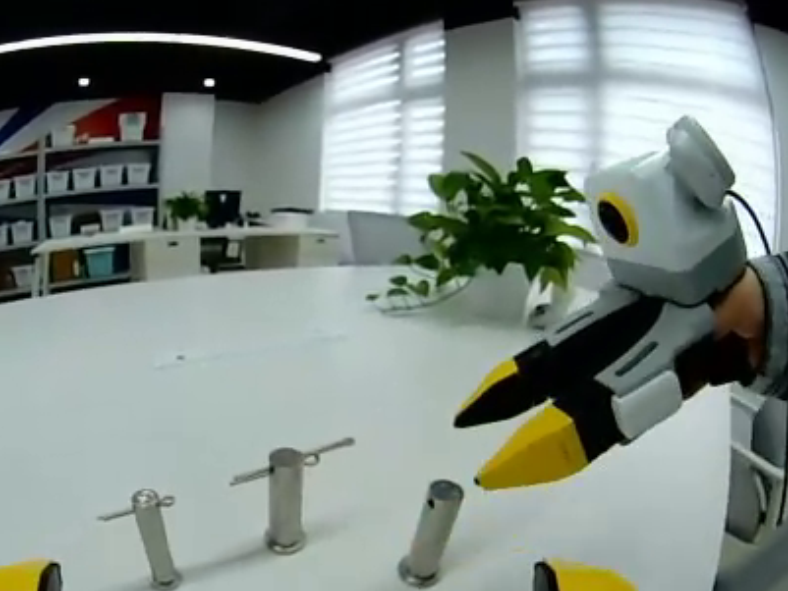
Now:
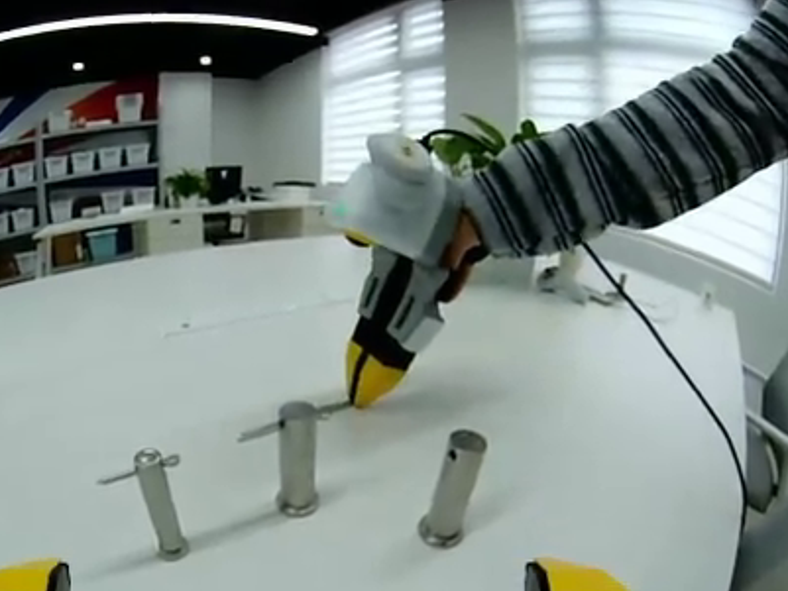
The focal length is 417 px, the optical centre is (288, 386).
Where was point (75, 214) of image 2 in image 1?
[74, 231]
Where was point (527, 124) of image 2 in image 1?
[523, 161]
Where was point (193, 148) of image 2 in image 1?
[193, 170]
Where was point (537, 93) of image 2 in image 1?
[534, 125]
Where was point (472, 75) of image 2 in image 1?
[471, 106]
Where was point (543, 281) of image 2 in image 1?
[534, 319]
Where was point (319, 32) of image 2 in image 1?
[322, 58]
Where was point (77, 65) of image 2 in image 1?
[83, 81]
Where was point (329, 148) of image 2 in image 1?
[327, 175]
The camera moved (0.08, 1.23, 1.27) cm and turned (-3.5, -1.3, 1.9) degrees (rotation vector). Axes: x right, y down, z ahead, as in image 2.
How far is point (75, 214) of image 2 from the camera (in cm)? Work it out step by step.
Same point in image 1: (74, 231)
Lens distortion: too large to triangulate
Depth: about 427.8 cm
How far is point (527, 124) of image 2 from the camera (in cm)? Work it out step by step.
Same point in image 1: (523, 161)
Lens distortion: too large to triangulate
Depth: about 64.5 cm
